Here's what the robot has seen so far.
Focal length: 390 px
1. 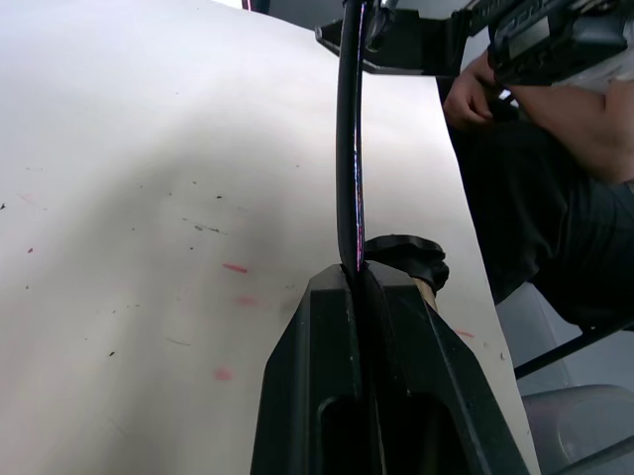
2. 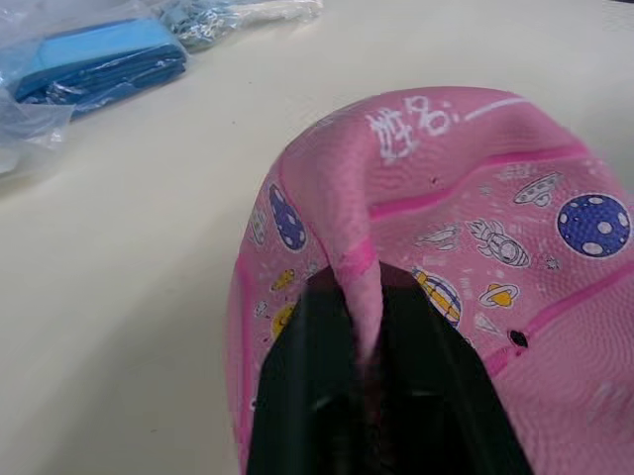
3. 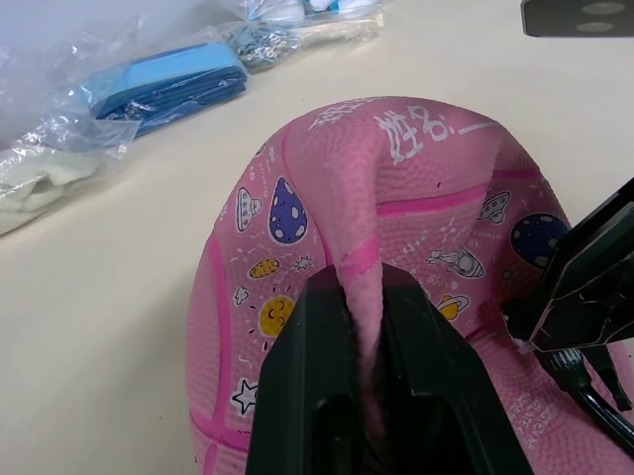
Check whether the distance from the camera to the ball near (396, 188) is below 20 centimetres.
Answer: Yes.
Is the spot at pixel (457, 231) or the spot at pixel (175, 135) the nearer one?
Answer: The spot at pixel (457, 231).
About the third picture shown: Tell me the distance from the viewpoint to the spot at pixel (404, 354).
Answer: 6.2 centimetres.
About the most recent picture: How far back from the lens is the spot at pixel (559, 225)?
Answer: 13.6 centimetres.
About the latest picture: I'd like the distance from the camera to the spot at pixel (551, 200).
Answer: 13.8 centimetres.
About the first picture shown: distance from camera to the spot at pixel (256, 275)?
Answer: 16.2 centimetres.
